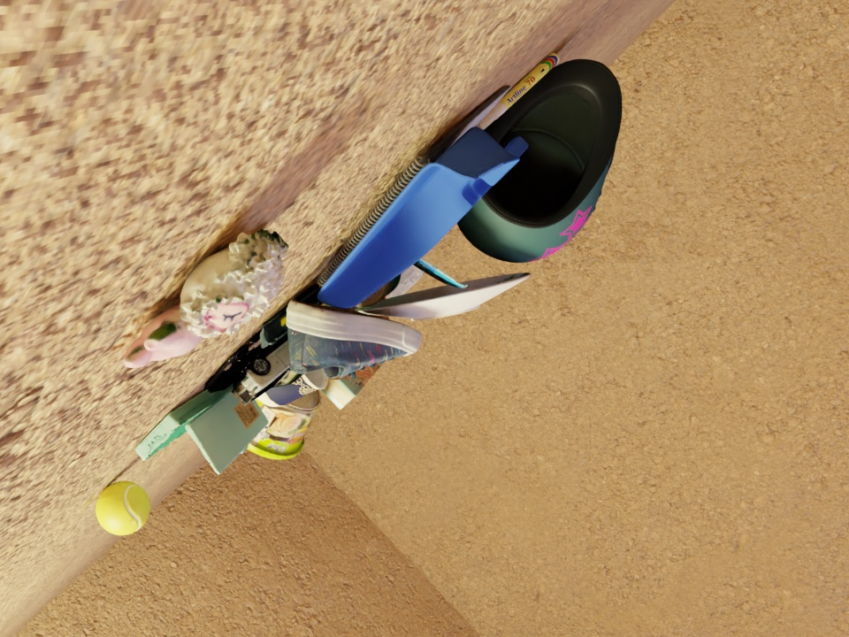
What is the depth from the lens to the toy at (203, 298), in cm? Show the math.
Edge pixels: (122, 362), (288, 244)
Physical size parallel to the image plane ≈ 11.2 cm
Size in the image = √((288 − 122)² + (362 − 244)²) = 204 px
Focal length ≈ 810 px
Distance from the camera = focal length × physical size ÷ size in the image = 810 × 11.2 ÷ 204 = 44.5 cm
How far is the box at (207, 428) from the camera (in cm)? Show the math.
Edge pixels: (136, 452), (267, 420)
Physical size parallel to the image plane ≈ 16.0 cm
Size in the image = √((267 − 136)² + (452 − 420)²) = 135 px
Distance from the camera = focal length × physical size ÷ size in the image = 810 × 16.0 ÷ 135 = 96.0 cm
